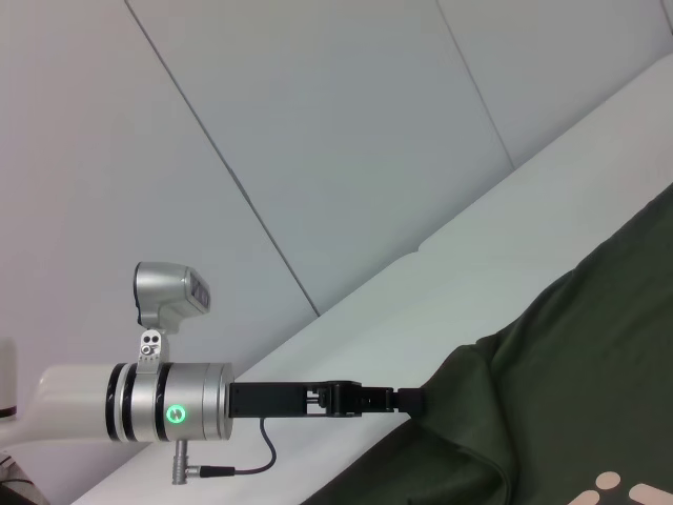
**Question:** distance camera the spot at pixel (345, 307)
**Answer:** 839 mm from the camera.

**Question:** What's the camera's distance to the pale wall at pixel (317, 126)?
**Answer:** About 850 mm from the camera.

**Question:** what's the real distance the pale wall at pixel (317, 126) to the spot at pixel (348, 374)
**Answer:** Best guess: 353 mm.

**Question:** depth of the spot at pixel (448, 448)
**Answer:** Somewhere near 454 mm.

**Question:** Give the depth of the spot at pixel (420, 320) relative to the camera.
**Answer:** Depth: 683 mm.

